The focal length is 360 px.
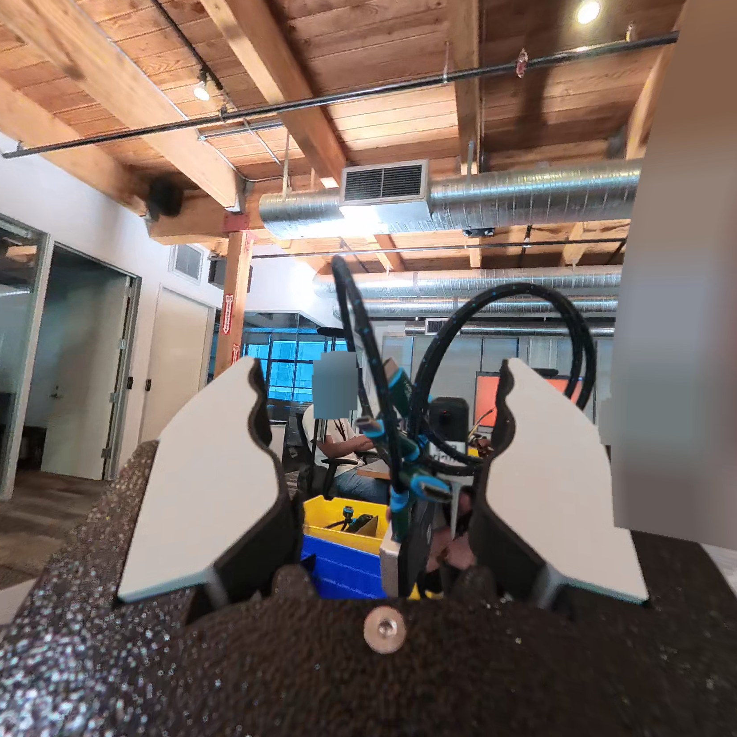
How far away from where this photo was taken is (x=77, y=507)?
3.164 m

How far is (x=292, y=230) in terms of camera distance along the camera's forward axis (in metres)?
3.359

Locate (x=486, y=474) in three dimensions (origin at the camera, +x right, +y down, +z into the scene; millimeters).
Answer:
(26, 24, 78)

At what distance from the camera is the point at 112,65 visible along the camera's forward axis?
2.697m

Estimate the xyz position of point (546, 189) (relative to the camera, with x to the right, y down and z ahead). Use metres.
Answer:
(1.251, -1.246, 2.511)

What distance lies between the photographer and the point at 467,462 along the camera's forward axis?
0.253 meters

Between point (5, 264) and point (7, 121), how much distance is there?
116.0cm

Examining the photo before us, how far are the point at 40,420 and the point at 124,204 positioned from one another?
2763mm

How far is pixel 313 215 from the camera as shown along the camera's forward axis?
3127 mm

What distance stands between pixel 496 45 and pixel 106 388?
16.159 feet

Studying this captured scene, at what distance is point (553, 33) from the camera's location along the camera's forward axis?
226.5 centimetres

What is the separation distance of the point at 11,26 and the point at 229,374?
353.0 cm

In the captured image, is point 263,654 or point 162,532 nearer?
point 263,654

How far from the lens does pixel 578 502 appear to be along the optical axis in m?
0.070

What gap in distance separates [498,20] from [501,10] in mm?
57

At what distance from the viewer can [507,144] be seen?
3151 millimetres

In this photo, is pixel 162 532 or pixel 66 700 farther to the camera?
pixel 162 532

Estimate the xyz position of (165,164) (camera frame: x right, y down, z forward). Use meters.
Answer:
(-2.147, -2.153, 3.966)

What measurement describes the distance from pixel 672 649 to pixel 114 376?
520.7cm

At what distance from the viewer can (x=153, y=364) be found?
4.660 meters
